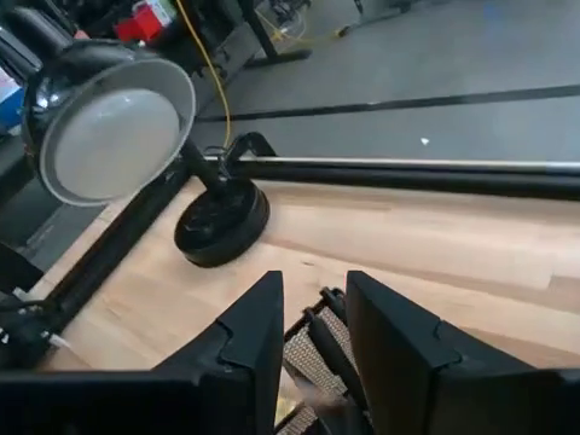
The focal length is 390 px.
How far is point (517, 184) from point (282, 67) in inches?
121.63

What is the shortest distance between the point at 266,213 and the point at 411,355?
1.355 feet

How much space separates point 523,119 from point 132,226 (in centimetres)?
161.7

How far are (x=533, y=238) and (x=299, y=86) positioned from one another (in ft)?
8.751

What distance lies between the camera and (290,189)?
49.4cm

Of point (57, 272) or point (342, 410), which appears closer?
point (342, 410)

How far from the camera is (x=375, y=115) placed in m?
2.106

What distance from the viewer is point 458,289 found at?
0.303 m

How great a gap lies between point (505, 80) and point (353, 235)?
181.2 cm

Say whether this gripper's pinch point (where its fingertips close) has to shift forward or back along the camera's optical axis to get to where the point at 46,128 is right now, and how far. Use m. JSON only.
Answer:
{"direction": "forward", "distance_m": 0.127}

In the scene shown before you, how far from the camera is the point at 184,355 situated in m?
0.061

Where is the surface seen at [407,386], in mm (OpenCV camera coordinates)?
(20, 29, 67)

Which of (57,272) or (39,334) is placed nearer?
(39,334)

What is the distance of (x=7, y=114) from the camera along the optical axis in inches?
33.40

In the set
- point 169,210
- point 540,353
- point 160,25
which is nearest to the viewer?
point 540,353

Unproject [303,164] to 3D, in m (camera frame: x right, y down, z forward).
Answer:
(0.017, -0.066, 0.496)

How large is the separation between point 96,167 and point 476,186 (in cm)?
31.3

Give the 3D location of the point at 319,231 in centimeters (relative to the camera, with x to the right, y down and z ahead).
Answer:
(3.1, 1.5, 41.8)

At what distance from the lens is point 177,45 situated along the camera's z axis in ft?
9.477

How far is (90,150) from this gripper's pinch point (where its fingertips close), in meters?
0.216

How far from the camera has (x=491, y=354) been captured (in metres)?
0.062

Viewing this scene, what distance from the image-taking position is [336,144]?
6.878 feet

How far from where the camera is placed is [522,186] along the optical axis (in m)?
0.325

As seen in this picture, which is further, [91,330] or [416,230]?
[91,330]

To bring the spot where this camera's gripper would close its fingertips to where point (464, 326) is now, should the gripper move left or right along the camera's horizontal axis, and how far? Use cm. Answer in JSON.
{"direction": "right", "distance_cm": 11.7}

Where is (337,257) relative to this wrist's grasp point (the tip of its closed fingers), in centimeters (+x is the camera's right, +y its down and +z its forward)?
(3.8, 2.1, 27.2)

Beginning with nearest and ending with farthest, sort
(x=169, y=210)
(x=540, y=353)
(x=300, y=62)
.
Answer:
(x=540, y=353) < (x=169, y=210) < (x=300, y=62)
